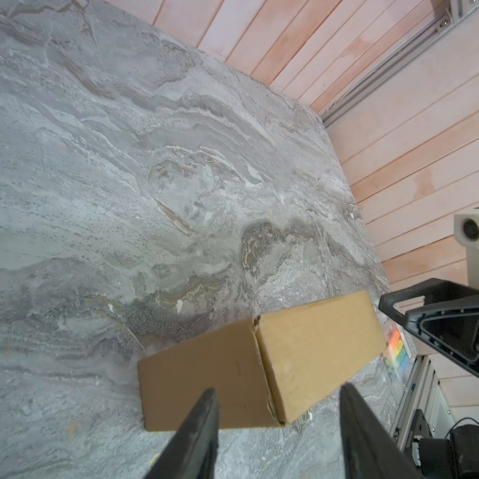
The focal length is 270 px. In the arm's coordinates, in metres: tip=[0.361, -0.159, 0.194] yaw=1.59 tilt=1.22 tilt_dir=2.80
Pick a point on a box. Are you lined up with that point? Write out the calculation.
Box: pixel (256, 365)
Going straight down, the gripper lands at: (111, 420)
Gap right in the image ≈ 0.015 m
Gap up in the image ≈ 0.017 m
Image right, in the arm's axes = (cos(yaw), sin(yaw)) = (cos(1.59), sin(1.59)) = (-0.019, 1.000)
Image up, in the arm's axes = (-sin(yaw), cos(yaw)) = (-1.000, -0.019)
Move = gap right * image right + gap up * image up = 0.015 * (-0.019, 1.000) + 0.017 * (-1.000, -0.019) = (-0.017, 0.015) m
Target = tip + move = (0.361, -0.159) + (-0.017, 0.015) = (0.344, -0.144) m
Length of the move = sqrt((-0.017)^2 + 0.015^2) = 0.023 m
Lined up (within 0.02 m)? 0.023 >= 0.02, so no
